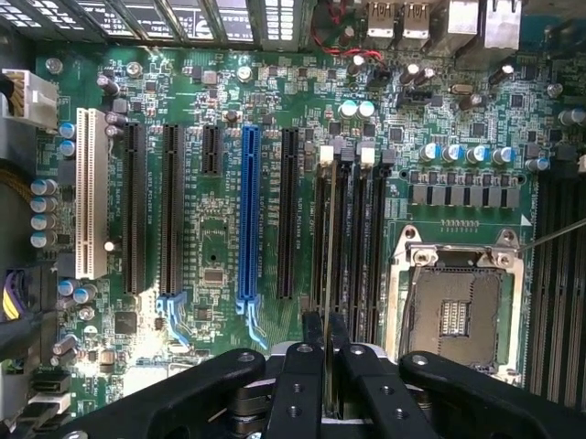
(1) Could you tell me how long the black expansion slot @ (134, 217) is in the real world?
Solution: I'd say 8.7 cm.
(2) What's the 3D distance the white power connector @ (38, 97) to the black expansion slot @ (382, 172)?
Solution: The distance is about 17.0 cm.
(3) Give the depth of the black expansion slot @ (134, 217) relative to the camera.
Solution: The black expansion slot @ (134, 217) sits about 18.2 cm away.
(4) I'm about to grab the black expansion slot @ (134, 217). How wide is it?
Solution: About 1.1 cm.
